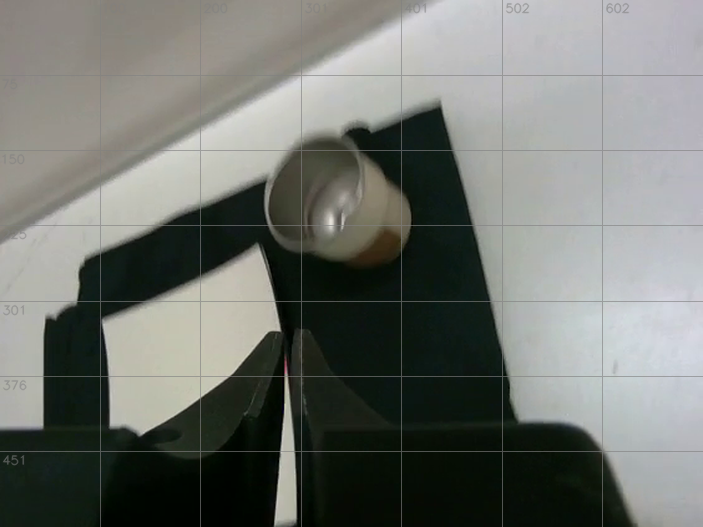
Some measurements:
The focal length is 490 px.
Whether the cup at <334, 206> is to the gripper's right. yes
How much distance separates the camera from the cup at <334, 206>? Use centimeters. 34.1 cm
